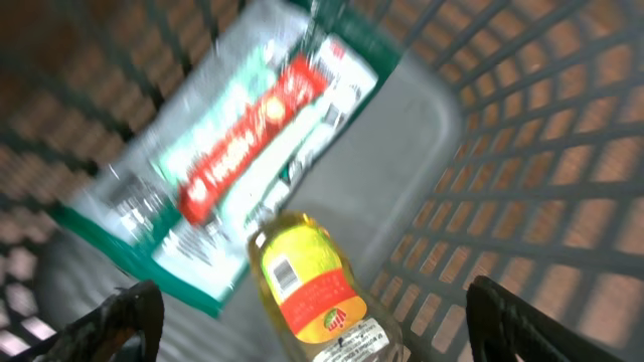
Of the spot at pixel (559, 146) and the spot at pixel (416, 258), the lower depth value goes to the spot at pixel (559, 146).
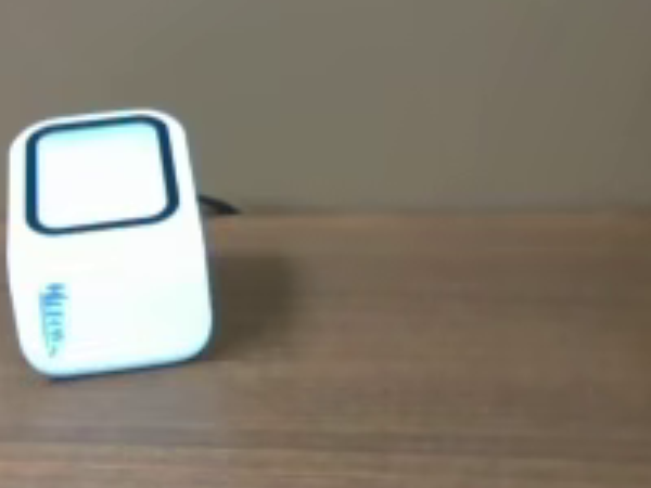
Of the spot at pixel (597, 200) and the spot at pixel (626, 349), the lower depth value goes to the spot at pixel (626, 349).
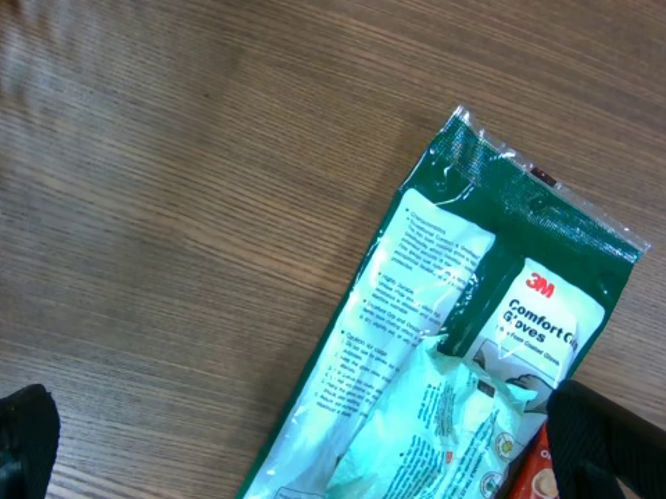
Of the spot at pixel (6, 254) and the spot at pixel (579, 129), the lower depth value goes to the spot at pixel (6, 254).
